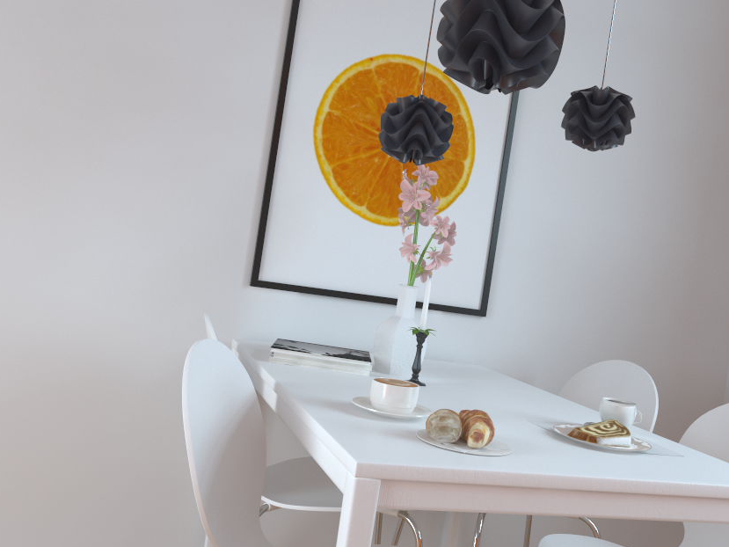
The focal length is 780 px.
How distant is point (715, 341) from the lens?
293cm

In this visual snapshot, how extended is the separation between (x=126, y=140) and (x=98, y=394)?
0.74m

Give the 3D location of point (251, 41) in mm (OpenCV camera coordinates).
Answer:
(-340, -699, 2337)

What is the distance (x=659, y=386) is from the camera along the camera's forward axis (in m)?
2.87

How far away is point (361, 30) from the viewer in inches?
95.6

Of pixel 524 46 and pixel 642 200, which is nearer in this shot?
pixel 524 46

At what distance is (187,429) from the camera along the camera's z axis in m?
1.28

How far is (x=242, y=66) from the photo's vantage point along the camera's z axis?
2.33m

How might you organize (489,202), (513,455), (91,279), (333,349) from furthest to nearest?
(489,202), (91,279), (333,349), (513,455)

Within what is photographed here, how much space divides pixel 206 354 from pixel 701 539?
4.26 feet

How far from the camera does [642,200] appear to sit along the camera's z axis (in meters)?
2.79

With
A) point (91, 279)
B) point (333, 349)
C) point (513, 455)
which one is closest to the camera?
point (513, 455)

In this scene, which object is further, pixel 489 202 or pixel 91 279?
pixel 489 202

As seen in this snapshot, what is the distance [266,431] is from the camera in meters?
2.43

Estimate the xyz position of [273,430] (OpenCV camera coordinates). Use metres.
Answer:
(-0.28, 0.49, 2.43)

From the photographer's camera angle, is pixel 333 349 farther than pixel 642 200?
No

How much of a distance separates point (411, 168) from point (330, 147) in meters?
0.28

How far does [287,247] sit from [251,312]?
227 mm

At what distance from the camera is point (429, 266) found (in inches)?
81.7

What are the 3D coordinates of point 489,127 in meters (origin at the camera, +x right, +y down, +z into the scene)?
(0.42, -0.48, 2.58)

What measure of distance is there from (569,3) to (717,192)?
0.90 m

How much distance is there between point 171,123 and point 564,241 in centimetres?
137

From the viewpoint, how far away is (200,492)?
1272mm
